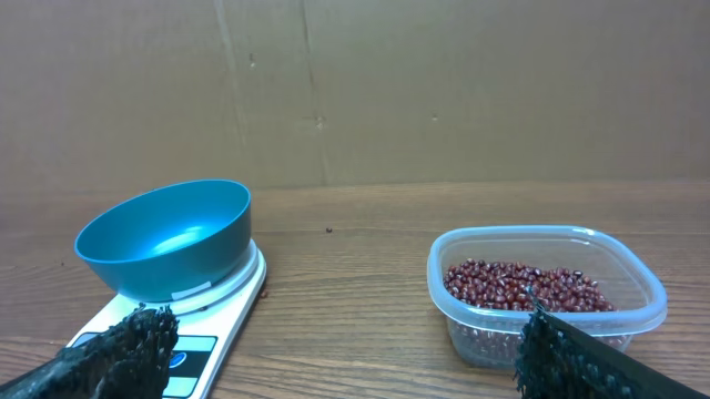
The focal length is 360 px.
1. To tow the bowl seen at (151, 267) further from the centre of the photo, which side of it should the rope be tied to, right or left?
left
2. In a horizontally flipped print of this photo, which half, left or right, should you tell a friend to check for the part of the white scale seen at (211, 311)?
right
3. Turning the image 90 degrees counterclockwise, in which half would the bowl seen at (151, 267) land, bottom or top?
bottom
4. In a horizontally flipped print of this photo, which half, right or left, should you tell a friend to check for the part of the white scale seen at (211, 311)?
right
